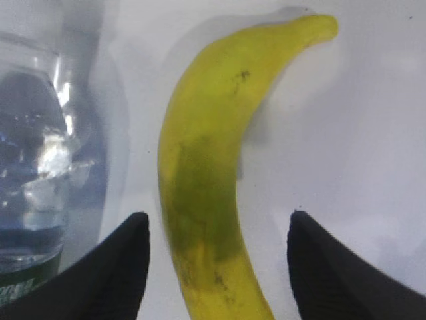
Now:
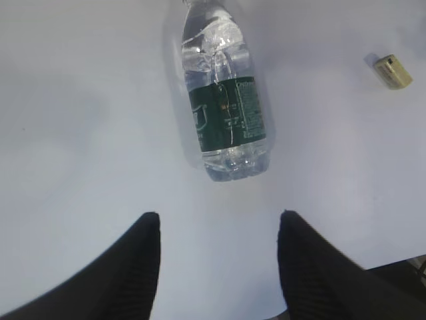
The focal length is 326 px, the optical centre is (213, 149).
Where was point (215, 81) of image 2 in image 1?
out of view
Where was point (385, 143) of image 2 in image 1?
out of view
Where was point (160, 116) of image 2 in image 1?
out of view
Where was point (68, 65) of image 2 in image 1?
out of view
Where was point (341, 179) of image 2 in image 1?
out of view
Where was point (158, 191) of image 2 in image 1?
out of view
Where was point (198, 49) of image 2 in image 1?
out of view
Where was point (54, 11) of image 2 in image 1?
out of view
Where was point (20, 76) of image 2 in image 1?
out of view
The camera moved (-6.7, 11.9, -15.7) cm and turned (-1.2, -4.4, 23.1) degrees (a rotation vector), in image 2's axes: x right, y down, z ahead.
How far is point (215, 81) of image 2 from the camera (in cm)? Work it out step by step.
In image 1: out of view, so can't triangulate
Depth ≈ 26.4 cm
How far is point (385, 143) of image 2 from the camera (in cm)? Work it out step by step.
In image 1: out of view, so can't triangulate
Depth ≈ 33.0 cm
